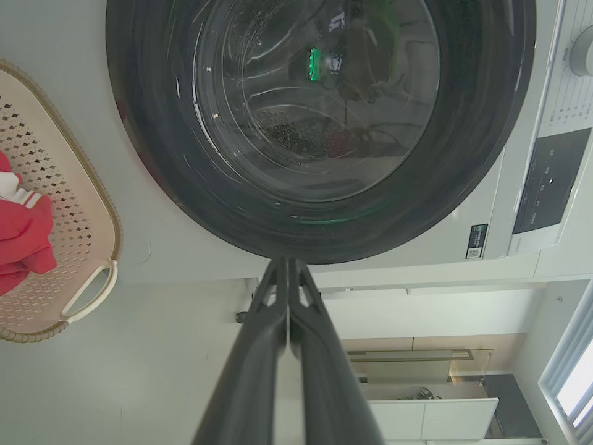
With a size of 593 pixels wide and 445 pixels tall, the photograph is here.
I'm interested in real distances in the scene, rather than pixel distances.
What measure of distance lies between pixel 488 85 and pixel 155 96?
0.36m

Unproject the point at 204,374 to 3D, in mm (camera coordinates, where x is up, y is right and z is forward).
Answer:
(-482, -290, 954)

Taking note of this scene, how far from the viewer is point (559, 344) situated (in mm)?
2377

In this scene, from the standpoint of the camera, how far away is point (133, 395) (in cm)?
62.7

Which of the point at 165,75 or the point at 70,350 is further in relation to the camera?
the point at 70,350

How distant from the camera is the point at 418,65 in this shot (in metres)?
0.35

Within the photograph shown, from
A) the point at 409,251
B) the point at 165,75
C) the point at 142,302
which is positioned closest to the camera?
the point at 165,75

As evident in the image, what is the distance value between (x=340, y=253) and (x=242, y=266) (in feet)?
0.61

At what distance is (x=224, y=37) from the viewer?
14.05 inches

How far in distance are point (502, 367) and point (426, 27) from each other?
12.580ft

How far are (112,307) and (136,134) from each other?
396 millimetres

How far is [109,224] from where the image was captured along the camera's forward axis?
425mm

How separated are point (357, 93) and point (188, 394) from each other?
2.899 ft

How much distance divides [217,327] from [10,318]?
0.82m

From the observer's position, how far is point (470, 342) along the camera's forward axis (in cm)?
298.6

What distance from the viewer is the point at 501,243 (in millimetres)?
467

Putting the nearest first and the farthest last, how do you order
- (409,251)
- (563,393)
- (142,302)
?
(409,251) → (142,302) → (563,393)

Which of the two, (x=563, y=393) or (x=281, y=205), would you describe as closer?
(x=281, y=205)

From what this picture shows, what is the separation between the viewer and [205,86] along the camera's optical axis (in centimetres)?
38.2

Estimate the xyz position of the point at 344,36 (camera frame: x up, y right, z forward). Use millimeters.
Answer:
(225, 59, 360)

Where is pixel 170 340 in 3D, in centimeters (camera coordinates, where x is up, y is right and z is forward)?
(-31.0, -32.9, 79.2)

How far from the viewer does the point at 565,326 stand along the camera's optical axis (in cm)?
232.1

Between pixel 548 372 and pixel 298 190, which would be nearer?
pixel 298 190
